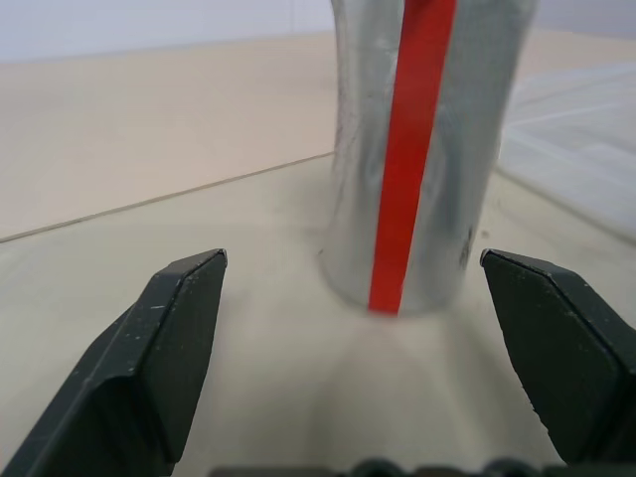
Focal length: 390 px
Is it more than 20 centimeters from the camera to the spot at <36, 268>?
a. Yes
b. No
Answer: b
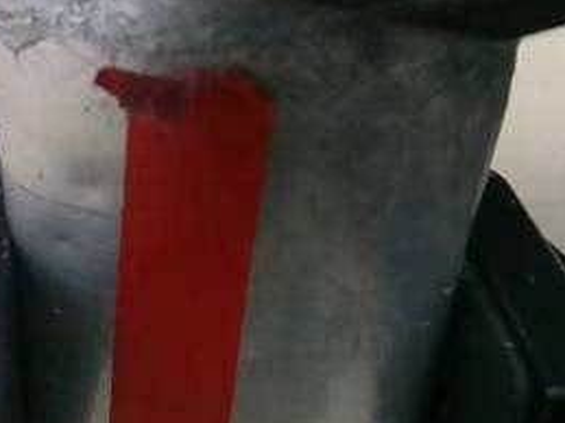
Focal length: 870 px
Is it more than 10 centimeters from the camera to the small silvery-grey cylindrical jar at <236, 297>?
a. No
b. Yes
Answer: a
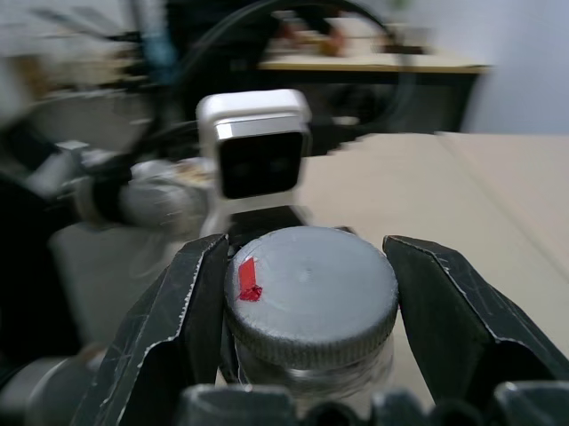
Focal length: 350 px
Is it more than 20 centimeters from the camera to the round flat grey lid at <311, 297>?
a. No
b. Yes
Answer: a
